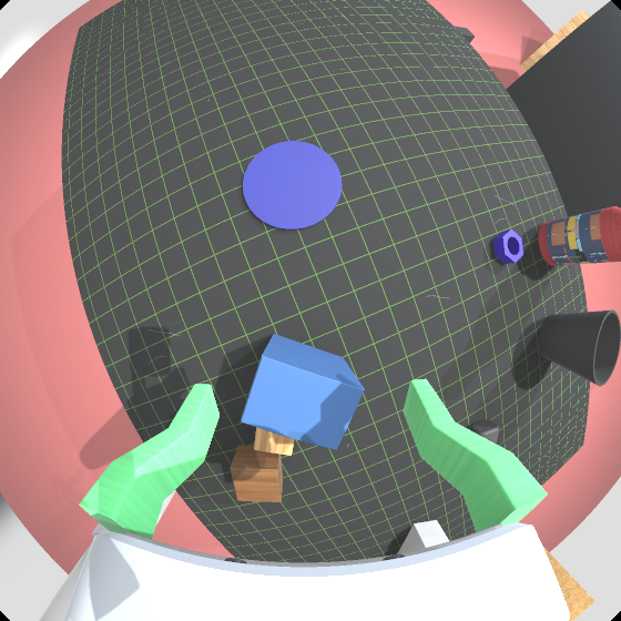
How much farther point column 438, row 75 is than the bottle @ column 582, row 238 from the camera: 5.0 cm.
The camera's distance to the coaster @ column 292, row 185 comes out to 22.5 cm.
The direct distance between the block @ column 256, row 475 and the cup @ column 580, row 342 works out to 35.1 cm.
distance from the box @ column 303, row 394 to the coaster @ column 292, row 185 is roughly 17.8 cm
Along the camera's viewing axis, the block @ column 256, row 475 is 20.3 cm out.
